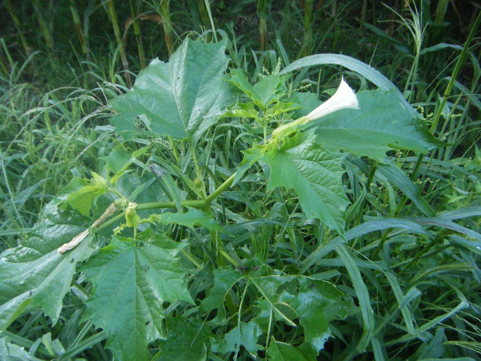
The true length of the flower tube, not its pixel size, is 8.1 cm.
